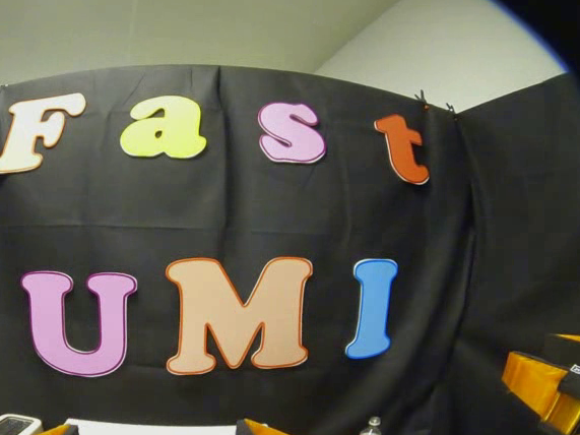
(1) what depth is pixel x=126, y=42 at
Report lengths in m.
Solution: The camera is 1.607 metres from pixel x=126, y=42.
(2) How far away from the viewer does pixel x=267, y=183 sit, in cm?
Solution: Around 78.2 centimetres.
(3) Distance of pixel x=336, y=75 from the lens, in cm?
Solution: Around 193.4 centimetres.
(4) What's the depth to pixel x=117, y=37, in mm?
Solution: Its depth is about 1581 millimetres.
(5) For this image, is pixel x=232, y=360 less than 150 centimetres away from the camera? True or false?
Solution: true
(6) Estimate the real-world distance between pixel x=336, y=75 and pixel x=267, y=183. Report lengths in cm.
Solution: The distance is about 154.9 centimetres.
